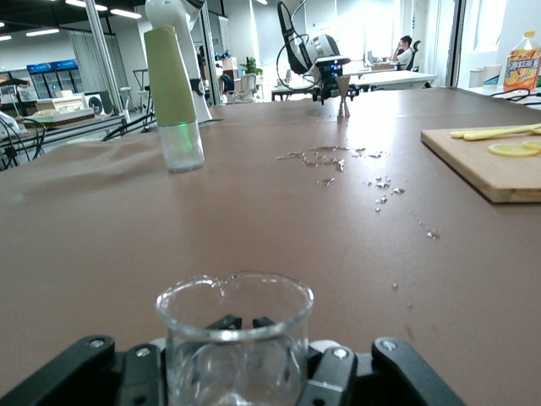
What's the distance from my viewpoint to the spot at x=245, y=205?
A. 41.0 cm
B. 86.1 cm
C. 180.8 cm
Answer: A. 41.0 cm
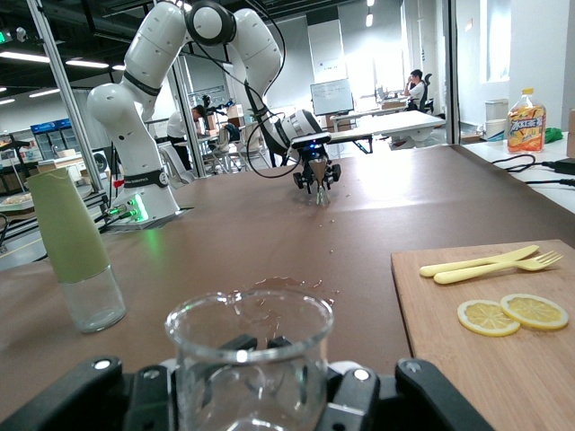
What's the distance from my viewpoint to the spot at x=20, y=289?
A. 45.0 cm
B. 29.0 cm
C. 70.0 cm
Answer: C. 70.0 cm
